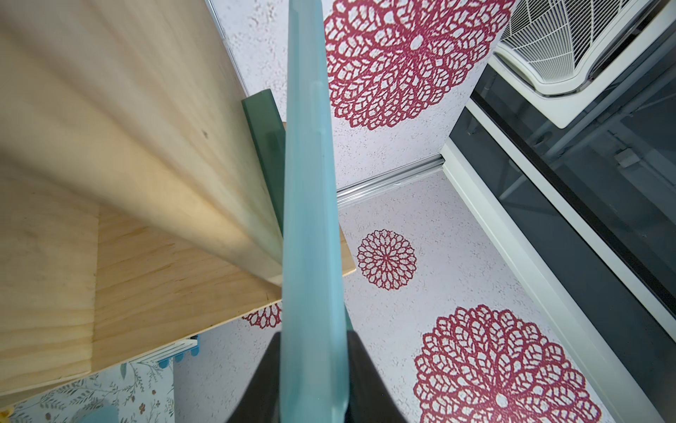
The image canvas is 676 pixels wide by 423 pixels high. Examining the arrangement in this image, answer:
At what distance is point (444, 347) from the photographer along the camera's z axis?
23.78 inches

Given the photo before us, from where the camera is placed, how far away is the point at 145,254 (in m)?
0.25

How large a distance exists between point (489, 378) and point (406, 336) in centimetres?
20.3

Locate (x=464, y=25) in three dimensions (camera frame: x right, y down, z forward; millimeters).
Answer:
(259, -311, 427)

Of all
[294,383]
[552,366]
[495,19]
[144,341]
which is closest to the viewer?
[294,383]

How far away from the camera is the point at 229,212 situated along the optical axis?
78 mm

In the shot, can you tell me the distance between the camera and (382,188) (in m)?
0.77

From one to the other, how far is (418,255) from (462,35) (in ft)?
1.64

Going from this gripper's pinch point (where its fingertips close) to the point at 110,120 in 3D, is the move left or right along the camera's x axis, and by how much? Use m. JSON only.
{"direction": "left", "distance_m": 0.037}

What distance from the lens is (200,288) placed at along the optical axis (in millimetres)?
233

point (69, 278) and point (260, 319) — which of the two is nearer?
point (69, 278)

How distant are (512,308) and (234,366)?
75.0cm

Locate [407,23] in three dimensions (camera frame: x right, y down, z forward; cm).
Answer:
(14.5, -29.3, 39.7)

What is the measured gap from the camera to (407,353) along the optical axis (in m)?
0.61

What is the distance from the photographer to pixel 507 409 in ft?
1.78

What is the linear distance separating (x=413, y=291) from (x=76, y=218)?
0.69 metres

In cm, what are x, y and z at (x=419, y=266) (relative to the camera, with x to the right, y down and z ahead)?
(28.3, 15.5, 68.5)

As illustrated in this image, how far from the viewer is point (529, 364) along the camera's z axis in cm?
57.2

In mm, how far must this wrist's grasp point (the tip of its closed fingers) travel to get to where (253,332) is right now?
662

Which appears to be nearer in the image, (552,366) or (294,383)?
(294,383)

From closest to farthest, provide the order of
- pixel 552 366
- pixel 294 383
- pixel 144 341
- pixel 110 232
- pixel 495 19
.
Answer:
pixel 294 383 < pixel 144 341 < pixel 110 232 < pixel 495 19 < pixel 552 366

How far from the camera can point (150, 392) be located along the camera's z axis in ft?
1.68

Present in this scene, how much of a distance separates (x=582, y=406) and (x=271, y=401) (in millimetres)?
846

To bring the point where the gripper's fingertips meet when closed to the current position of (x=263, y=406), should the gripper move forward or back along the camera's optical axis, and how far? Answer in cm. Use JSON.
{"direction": "back", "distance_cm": 3.3}

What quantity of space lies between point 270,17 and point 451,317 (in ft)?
2.40

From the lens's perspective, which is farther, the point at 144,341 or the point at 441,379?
the point at 441,379

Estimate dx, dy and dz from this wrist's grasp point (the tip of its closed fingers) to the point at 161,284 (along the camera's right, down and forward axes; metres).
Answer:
(-0.161, 0.021, 0.144)
